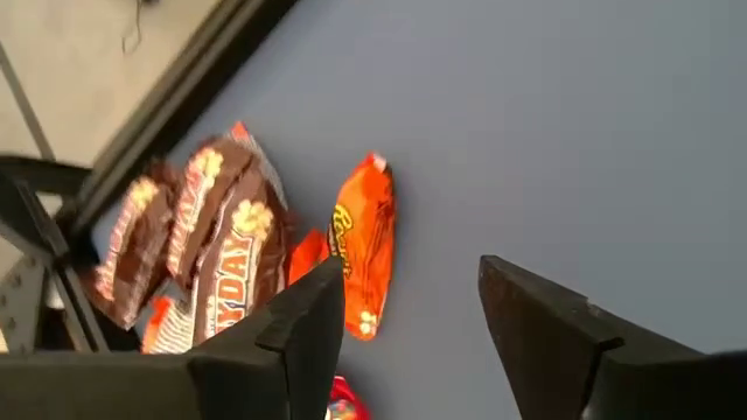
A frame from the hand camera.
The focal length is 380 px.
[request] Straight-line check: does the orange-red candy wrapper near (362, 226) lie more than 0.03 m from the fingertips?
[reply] Yes
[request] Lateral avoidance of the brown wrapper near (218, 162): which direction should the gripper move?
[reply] Right
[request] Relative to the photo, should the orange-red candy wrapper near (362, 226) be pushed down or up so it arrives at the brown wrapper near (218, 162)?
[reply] Up
